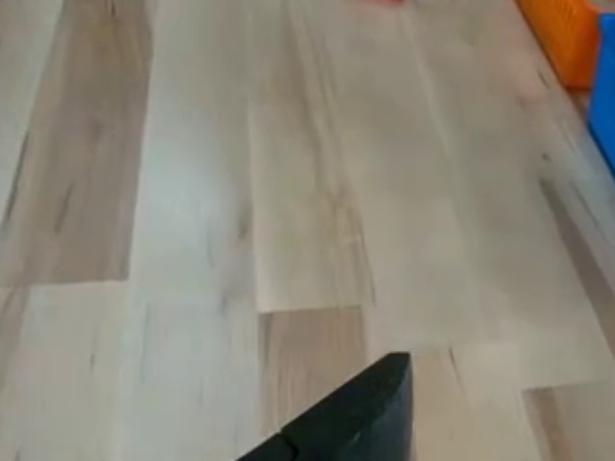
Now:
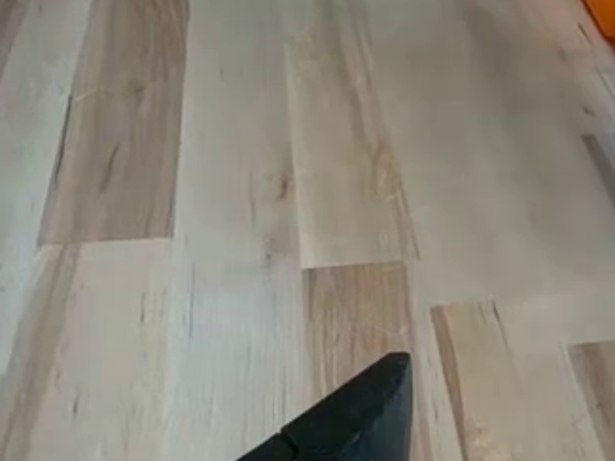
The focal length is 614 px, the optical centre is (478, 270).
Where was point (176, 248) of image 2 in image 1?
[130, 291]
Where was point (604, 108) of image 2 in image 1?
[561, 155]
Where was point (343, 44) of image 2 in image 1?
[306, 87]
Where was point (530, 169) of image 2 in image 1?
[488, 214]
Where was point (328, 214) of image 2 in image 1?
[286, 257]
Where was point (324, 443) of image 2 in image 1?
on the gripper
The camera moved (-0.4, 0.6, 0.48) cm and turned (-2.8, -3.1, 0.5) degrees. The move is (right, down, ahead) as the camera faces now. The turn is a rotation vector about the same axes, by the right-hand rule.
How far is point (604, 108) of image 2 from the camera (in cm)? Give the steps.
In image 1: (561, 155)
Lens distortion: small
Corrected for the turn = (561, 155) rotated by (2.8, 3.1, -0.5) degrees = (595, 122)
Disparity in y = 122 - 108 = 14 px
Pixels from centre = 122 - 270 = -148 px
Depth = (focal length · move down - pixels from centre · move ahead) / disparity = (614 · 0.6 - (-148) · 0.48) / 14 = (368.4 - (-71.04)) / 14 = 439.44 / 14 = 31.4 cm
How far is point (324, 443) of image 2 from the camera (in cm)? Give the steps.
In image 1: it moves with the camera, so can't triangulate
Depth by eye ≈ 7.1 cm
